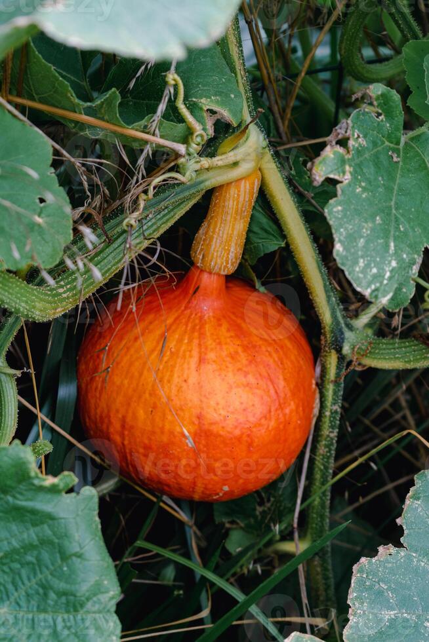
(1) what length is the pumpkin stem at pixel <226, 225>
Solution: 8.1 cm
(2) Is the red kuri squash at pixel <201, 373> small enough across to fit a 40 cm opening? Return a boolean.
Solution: True
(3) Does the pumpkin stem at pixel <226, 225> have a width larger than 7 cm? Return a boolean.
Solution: False
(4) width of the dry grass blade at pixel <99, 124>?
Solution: 0.4 cm
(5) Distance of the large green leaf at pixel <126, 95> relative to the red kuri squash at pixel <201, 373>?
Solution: 20.0 cm
